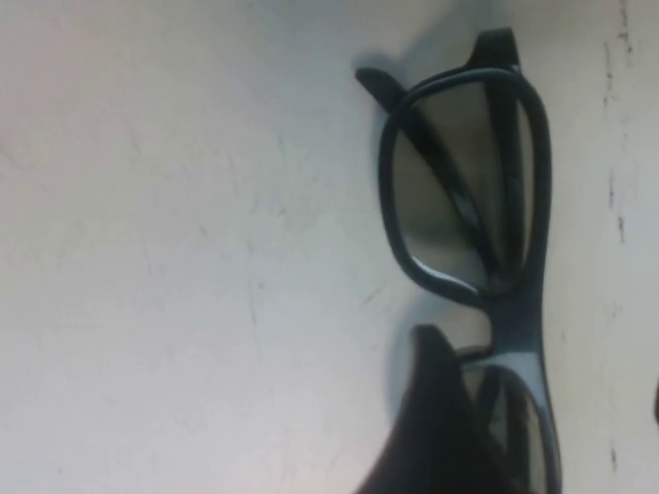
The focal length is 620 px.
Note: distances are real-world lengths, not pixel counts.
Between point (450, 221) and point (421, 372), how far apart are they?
0.10 meters

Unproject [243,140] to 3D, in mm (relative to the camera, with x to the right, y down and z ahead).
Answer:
(-25, -36, 185)

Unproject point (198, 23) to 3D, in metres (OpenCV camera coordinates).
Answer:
(-0.037, -0.068, 0.180)

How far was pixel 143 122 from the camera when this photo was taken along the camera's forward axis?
0.18 meters

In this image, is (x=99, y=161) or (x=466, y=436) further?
(x=99, y=161)

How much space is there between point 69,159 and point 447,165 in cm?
11.0

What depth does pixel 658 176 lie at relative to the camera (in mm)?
185

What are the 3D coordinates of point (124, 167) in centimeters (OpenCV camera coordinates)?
(-6.0, -2.7, 18.5)

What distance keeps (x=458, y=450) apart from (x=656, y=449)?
16.2 centimetres

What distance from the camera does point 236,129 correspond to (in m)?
0.18

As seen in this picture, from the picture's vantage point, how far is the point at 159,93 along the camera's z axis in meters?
0.18

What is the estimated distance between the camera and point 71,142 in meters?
0.18

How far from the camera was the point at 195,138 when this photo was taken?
184 mm

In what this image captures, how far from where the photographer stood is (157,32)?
17.9cm

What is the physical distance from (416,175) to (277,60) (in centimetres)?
5.3

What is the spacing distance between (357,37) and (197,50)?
47mm

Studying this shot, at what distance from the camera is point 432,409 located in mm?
85

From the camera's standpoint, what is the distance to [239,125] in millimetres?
185

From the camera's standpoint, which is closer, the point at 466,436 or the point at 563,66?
the point at 466,436

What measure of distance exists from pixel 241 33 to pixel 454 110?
0.07 meters

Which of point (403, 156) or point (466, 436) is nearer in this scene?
point (466, 436)
